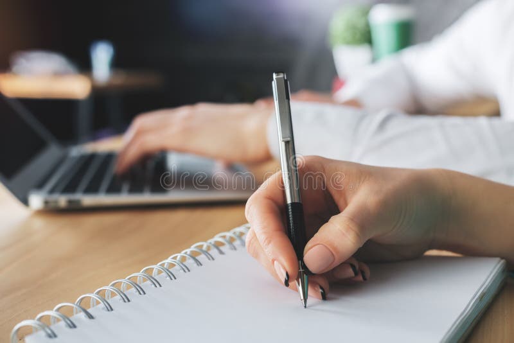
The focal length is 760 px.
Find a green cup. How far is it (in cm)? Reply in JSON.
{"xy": [390, 28], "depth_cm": 118.5}
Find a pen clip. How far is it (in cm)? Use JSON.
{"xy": [282, 106], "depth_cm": 45.2}
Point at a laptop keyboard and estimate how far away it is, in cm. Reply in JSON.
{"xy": [105, 178], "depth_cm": 70.2}
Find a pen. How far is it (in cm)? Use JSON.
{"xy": [291, 180], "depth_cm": 45.4}
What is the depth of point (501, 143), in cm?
56.7
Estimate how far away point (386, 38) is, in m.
1.204
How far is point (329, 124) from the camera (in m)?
0.621
